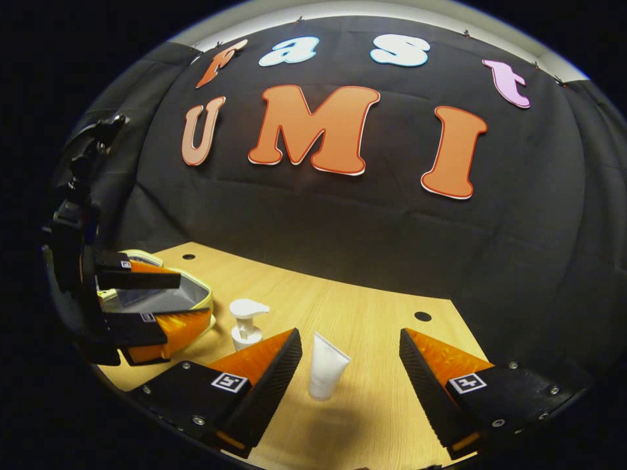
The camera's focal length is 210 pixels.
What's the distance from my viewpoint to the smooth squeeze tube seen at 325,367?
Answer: 0.193m.
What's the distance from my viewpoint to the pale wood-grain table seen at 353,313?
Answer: 0.478m.
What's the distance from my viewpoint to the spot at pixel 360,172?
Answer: 0.509m.
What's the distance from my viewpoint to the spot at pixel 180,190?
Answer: 0.718m.
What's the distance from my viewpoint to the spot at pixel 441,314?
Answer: 0.467m.
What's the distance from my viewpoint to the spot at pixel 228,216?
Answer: 0.685m.
